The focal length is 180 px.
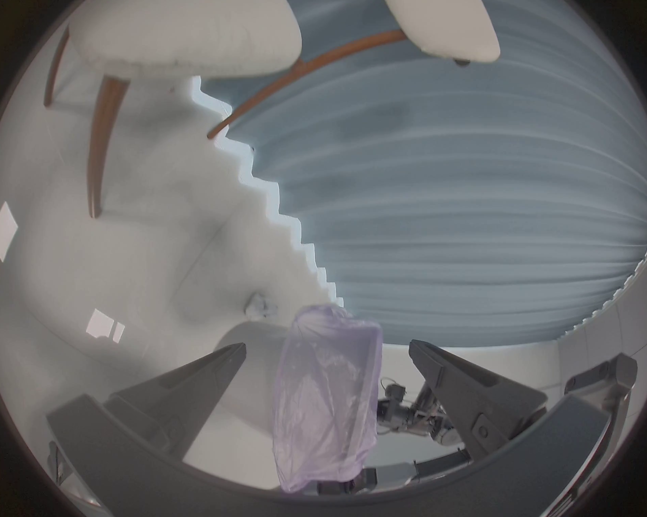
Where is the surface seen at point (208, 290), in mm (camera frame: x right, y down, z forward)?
(-371, 102, 502)

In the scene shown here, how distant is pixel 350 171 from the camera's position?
0.553m

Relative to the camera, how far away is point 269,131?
1.616 ft

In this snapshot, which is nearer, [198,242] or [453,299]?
[198,242]

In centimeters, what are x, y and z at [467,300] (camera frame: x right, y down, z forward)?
(88.2, 26.0, 87.5)

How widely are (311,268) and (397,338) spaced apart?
1334 mm

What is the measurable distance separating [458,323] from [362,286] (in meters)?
0.850

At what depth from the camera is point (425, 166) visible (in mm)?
464

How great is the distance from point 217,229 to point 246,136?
33.9 centimetres

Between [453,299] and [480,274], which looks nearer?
[480,274]

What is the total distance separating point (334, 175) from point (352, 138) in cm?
15.4

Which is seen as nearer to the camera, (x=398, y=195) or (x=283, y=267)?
(x=398, y=195)

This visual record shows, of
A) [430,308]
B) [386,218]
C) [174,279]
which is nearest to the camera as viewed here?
[174,279]

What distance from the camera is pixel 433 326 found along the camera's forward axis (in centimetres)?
126.4

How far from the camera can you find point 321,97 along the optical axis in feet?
1.228

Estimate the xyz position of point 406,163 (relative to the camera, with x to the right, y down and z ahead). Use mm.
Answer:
(257, -294, 470)

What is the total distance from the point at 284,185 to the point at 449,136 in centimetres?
60.1

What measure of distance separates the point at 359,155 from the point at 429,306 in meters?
1.051

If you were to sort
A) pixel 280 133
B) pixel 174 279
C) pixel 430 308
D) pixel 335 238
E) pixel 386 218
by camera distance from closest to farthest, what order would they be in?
pixel 174 279, pixel 280 133, pixel 386 218, pixel 335 238, pixel 430 308

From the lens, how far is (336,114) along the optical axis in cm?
41.6

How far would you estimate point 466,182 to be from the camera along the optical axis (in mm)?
439

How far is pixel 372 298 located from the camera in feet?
3.868

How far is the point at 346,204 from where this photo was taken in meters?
0.652
